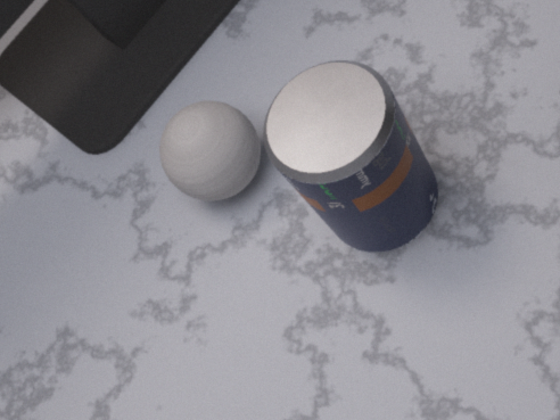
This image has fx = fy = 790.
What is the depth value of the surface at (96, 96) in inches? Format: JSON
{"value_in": 24.8}
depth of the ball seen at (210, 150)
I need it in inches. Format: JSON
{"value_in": 19.6}
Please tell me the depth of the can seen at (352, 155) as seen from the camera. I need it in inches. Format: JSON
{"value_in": 15.5}
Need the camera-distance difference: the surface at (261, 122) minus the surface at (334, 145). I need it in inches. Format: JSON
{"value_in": 6.5}
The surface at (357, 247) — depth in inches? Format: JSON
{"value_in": 19.1}
